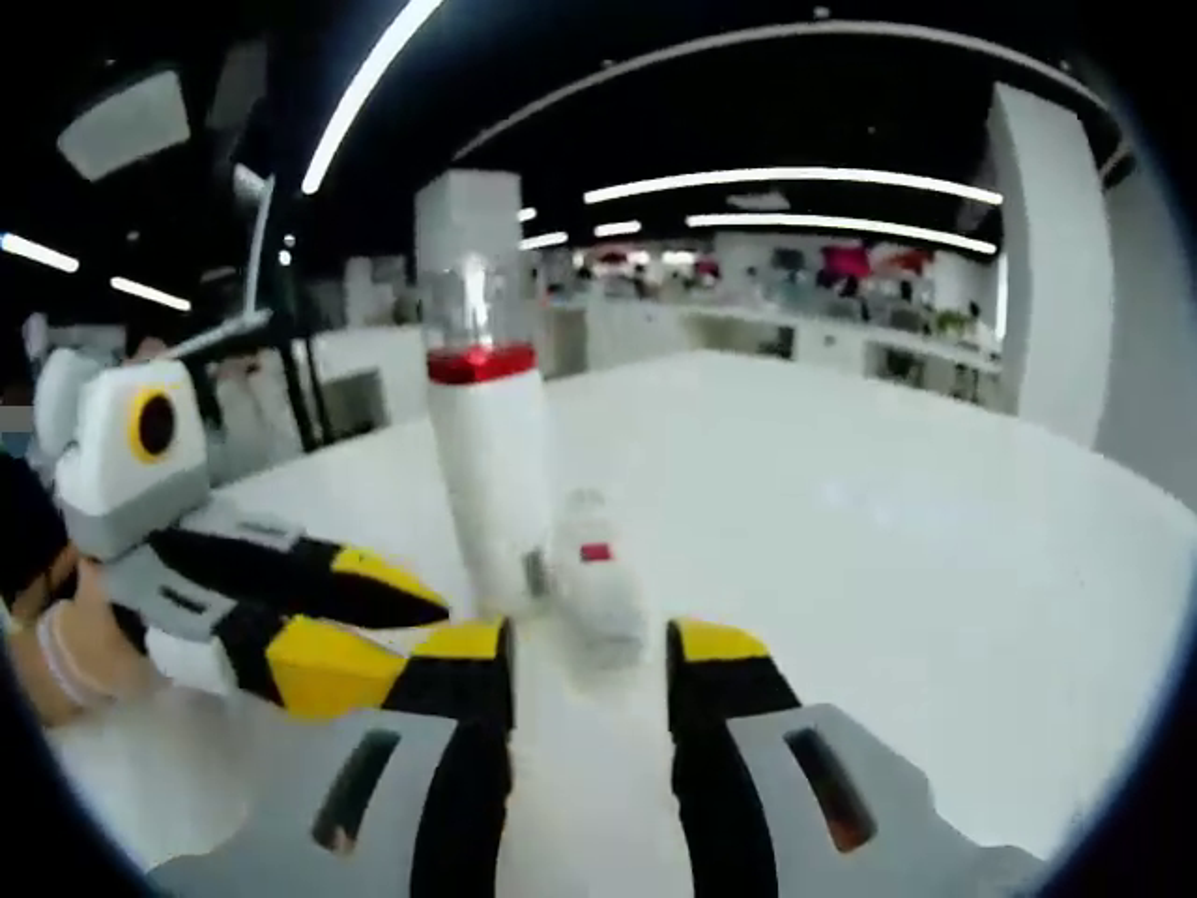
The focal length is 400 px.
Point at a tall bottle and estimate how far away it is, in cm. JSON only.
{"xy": [489, 412], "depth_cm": 13.7}
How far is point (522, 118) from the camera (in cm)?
271.1
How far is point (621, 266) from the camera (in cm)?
468.6
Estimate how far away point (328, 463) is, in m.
0.371
